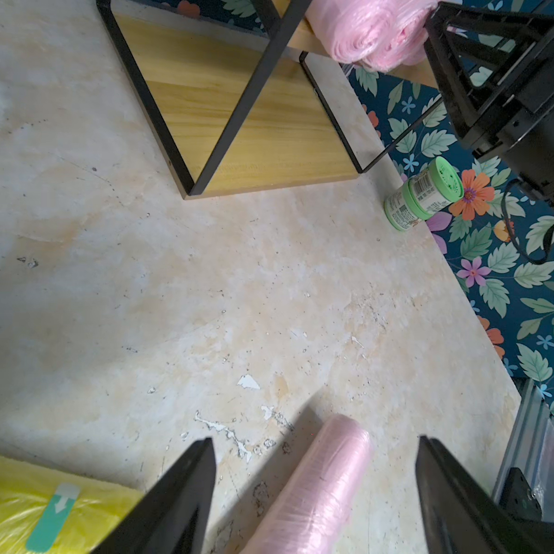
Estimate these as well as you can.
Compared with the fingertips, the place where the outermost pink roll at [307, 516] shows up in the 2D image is lower.
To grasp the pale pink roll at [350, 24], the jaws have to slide right.
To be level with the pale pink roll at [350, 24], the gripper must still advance 157 millimeters.
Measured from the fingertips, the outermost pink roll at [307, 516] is 163 millimeters away.
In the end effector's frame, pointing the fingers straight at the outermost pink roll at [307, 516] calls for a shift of 10 millimeters to the left and 150 millimeters down.
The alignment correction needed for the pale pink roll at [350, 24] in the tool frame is 17 millimeters to the right and 130 millimeters up.
